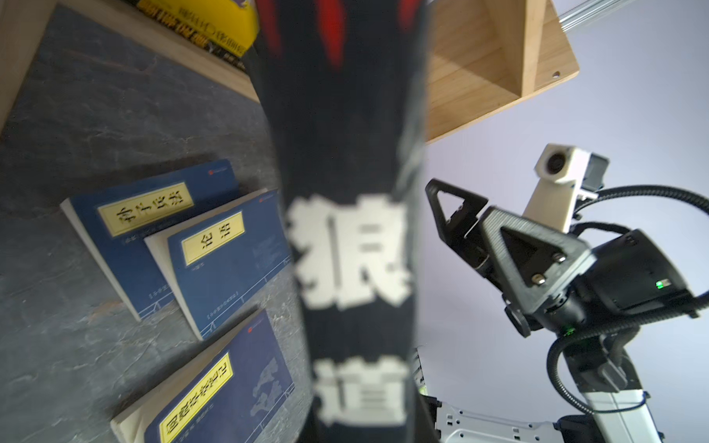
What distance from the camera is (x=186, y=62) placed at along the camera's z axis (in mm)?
179

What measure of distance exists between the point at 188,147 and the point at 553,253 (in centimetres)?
44.7

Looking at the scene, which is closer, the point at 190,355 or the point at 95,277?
the point at 95,277

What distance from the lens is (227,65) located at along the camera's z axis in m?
0.19

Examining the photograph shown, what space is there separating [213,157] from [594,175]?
0.47m

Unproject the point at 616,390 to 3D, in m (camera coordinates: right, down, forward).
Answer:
(0.255, 0.154, 0.254)

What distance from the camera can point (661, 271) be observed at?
0.22m

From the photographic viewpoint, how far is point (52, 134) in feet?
0.88

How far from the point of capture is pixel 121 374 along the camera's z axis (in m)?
0.27

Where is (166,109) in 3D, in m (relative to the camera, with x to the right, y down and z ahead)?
(-0.262, -0.147, 0.372)

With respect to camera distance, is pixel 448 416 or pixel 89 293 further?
pixel 448 416

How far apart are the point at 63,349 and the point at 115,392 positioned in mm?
58

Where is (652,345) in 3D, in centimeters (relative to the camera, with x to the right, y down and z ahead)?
(68.8, 26.7, 59.7)

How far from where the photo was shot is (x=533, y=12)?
20.3cm

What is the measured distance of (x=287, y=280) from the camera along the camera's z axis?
47.4 centimetres

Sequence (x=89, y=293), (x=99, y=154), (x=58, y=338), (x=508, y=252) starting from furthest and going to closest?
(x=99, y=154)
(x=89, y=293)
(x=58, y=338)
(x=508, y=252)

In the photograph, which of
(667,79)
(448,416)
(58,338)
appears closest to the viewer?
(58,338)

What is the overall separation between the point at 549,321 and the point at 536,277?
4.40 inches

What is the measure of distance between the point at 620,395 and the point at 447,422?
0.28 m

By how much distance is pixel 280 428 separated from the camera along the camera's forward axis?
392 mm

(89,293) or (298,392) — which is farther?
(298,392)

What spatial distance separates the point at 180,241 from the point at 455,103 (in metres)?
0.40

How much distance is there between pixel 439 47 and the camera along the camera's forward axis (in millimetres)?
400
